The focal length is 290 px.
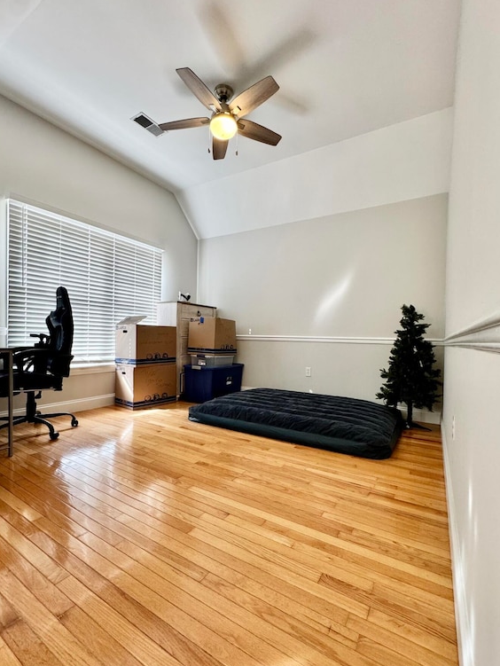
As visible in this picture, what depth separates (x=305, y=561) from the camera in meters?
1.12

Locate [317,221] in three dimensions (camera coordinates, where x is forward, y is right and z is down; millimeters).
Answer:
(3956, 892, -1462)

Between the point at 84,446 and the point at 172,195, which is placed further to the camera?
the point at 172,195

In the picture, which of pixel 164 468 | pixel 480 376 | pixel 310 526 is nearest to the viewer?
pixel 480 376

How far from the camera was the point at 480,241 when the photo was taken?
88 cm

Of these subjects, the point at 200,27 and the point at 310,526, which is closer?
the point at 310,526

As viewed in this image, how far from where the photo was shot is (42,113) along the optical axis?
306cm

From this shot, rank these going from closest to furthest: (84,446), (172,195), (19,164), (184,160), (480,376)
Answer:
(480,376) < (84,446) < (19,164) < (184,160) < (172,195)

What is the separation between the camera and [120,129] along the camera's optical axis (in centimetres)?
326

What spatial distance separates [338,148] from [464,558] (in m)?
3.72

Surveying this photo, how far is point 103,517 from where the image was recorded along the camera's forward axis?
138 cm

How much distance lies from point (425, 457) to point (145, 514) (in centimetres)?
203

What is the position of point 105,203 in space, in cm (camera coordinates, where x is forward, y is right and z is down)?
(368, -180, -159)

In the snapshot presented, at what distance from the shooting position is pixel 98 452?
217 cm

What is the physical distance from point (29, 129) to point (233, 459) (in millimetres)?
3780

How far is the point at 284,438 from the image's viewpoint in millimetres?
2503

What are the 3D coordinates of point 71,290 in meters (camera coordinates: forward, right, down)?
(3.39, -2.07, -0.48)

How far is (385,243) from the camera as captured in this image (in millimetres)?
3531

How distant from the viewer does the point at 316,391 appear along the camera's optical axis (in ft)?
12.6

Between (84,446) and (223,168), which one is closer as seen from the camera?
(84,446)

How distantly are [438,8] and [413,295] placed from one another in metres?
2.24

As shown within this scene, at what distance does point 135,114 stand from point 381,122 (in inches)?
97.1

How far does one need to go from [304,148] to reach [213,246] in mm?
1980
